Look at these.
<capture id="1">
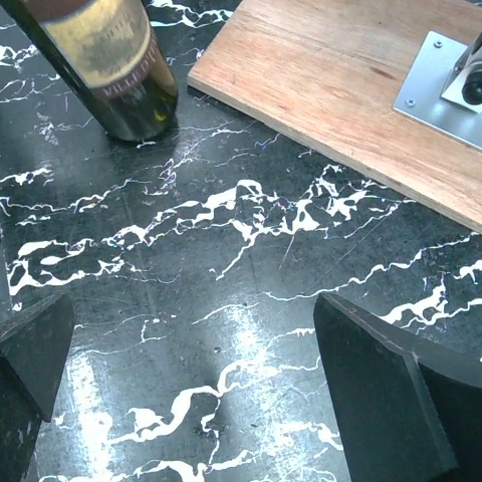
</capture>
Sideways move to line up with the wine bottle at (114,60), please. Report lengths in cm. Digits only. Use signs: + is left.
5.1

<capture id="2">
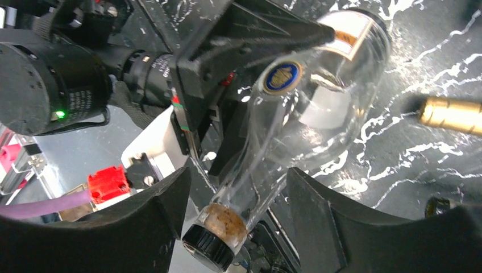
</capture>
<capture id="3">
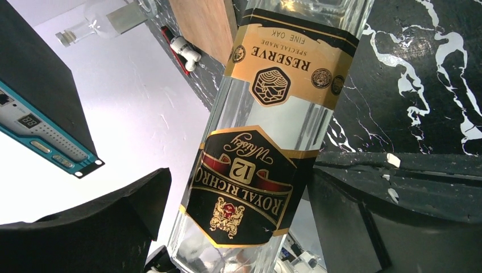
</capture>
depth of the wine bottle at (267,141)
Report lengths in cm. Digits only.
11.3

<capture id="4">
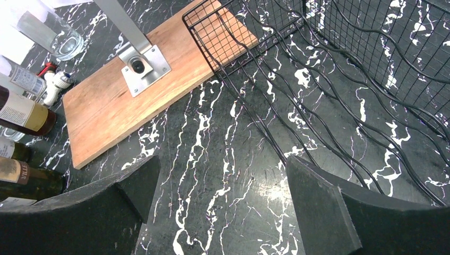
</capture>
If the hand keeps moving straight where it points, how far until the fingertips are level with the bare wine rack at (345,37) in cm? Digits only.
28.6

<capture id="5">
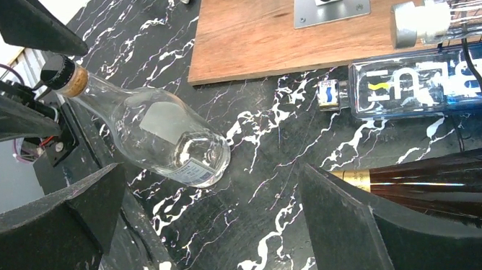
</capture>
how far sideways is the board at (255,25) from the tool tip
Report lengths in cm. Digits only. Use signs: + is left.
-6.9

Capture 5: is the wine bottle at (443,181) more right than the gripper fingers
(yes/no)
yes

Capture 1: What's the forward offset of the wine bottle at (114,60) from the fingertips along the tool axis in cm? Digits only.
19.5

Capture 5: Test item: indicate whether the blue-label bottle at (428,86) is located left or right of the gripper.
right

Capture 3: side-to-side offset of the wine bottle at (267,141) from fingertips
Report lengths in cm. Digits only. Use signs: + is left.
-1.4

